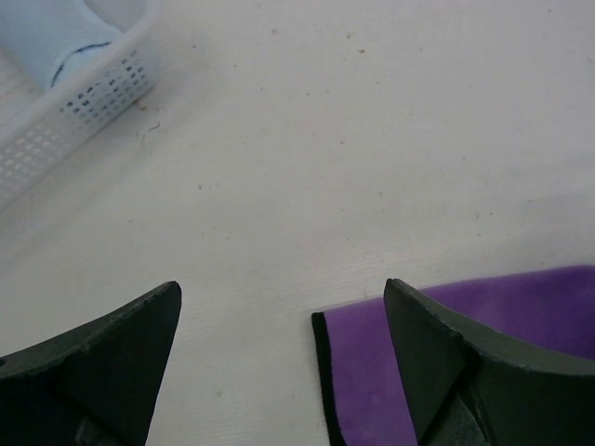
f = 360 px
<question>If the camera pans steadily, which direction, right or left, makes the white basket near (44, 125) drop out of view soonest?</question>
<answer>right</answer>
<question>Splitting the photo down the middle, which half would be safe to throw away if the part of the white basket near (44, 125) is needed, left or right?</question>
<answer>right</answer>
